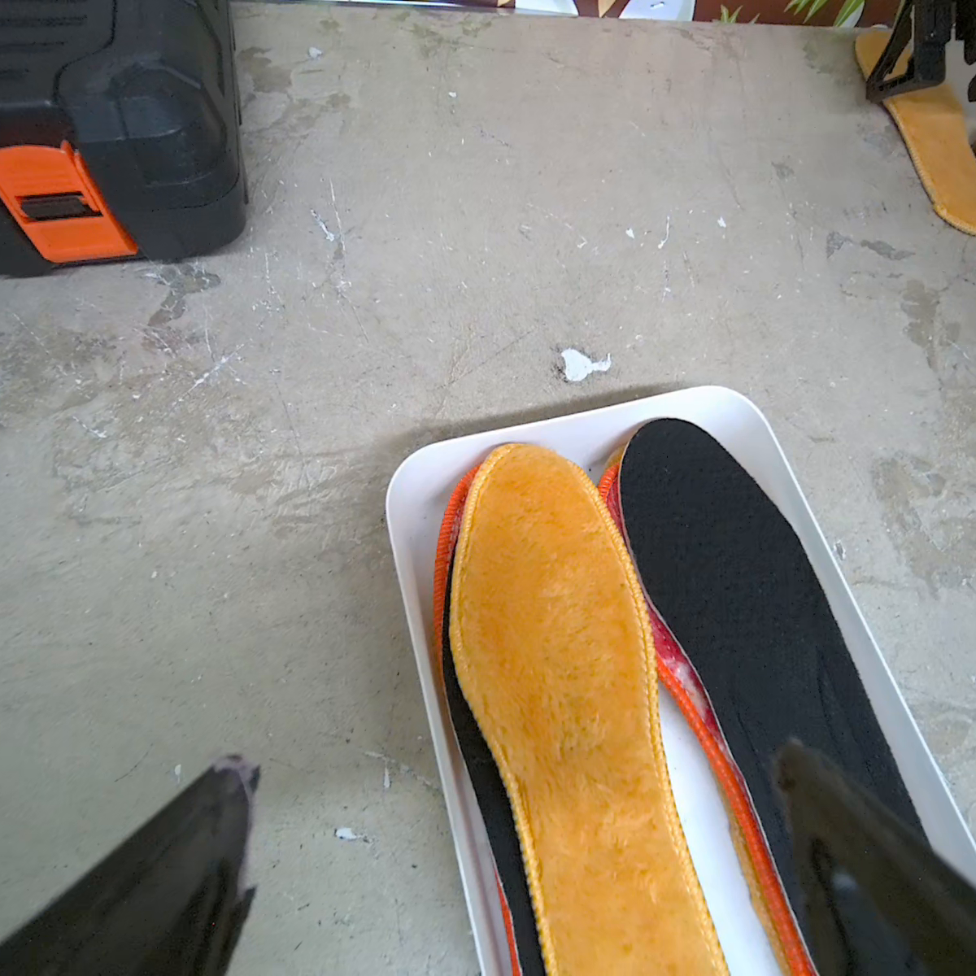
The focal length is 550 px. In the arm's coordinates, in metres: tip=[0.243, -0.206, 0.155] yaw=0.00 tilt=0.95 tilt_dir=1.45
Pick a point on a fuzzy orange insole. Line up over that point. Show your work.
Fuzzy orange insole: at (551, 628)
Where the gripper would land: (476, 781)
Offset right in the image: about 0.028 m
Offset up in the image: about 0.051 m
Image right, in the arm's axes = (cos(yaw), sin(yaw)) = (cos(0.00), sin(0.00)) = (1.000, 0.000)
Image up, in the arm's axes = (-sin(yaw), cos(yaw)) = (0.000, 1.000)
Move = offset right * image right + offset up * image up = 0.028 * (1.000, 0.000) + 0.051 * (0.000, 1.000) = (0.028, 0.051) m
Goal = tip + move = (0.243, -0.206) + (0.028, 0.051) = (0.271, -0.155) m
Distance to move = sqrt(0.028^2 + 0.051^2) = 0.058 m
Already lined up (within 0.02 m)? 0.058 >= 0.02, so no
